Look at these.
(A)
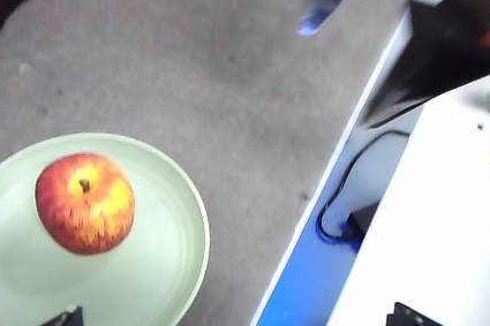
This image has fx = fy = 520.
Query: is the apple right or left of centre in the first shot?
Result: left
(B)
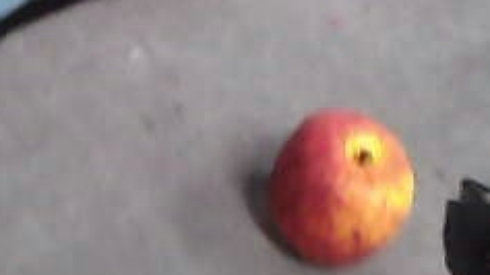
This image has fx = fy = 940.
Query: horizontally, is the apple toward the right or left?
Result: right
